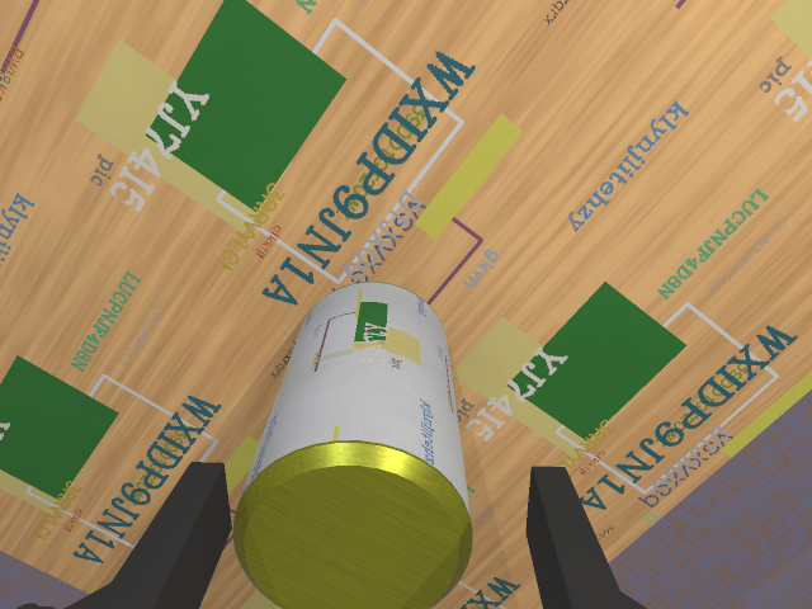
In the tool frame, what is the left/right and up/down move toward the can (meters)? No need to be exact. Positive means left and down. +0.00, -0.01
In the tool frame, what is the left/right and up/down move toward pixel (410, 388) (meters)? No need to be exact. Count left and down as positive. -0.01, -0.01
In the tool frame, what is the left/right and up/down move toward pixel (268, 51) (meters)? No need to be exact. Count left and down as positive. +0.05, -0.11
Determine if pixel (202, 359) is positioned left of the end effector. yep
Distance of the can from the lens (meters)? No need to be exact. 0.16
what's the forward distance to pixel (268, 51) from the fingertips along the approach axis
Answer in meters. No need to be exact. 0.12
